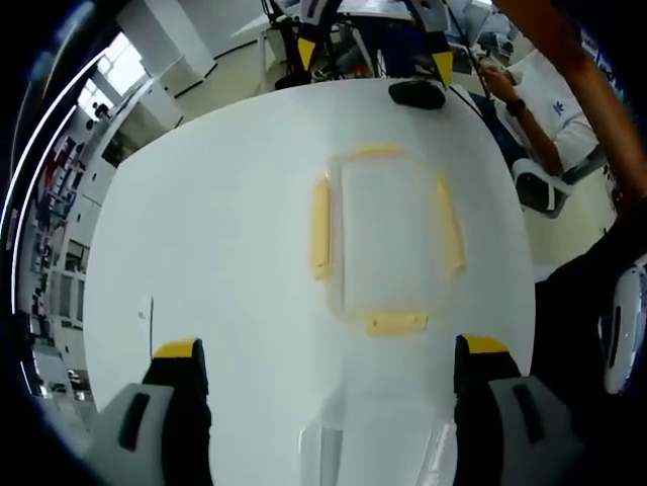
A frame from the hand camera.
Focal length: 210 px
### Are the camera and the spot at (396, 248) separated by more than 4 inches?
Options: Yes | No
Yes

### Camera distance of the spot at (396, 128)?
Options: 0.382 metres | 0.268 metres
0.268 metres

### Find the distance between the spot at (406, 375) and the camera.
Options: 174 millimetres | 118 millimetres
174 millimetres

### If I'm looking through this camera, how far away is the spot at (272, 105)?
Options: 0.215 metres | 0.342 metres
0.342 metres

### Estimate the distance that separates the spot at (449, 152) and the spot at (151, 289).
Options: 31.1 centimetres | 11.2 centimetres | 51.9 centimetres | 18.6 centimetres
51.9 centimetres

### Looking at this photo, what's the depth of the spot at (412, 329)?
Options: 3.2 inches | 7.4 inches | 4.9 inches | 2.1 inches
7.4 inches

